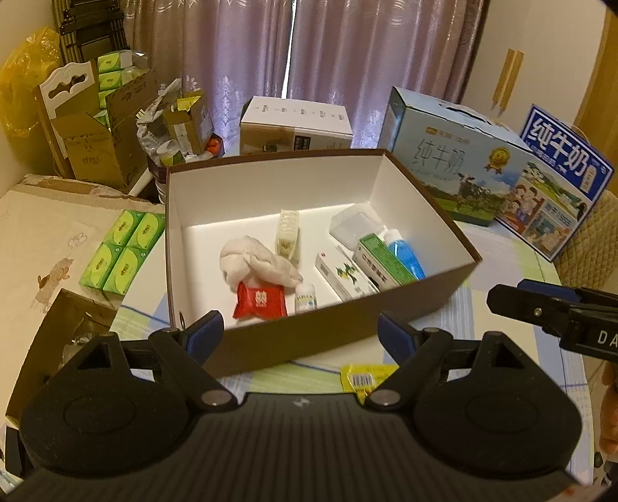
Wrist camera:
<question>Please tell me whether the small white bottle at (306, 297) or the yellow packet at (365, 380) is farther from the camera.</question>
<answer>The small white bottle</answer>
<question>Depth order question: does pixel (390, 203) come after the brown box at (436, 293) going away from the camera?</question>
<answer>Yep</answer>
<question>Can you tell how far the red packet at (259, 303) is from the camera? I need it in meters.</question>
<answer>About 0.333 meters</answer>
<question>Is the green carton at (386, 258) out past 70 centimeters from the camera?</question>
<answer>Nope</answer>
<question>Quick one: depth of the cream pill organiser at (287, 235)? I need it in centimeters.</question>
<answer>About 37.2 centimeters</answer>
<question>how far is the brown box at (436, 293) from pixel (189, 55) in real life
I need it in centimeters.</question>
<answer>About 156.5 centimeters</answer>
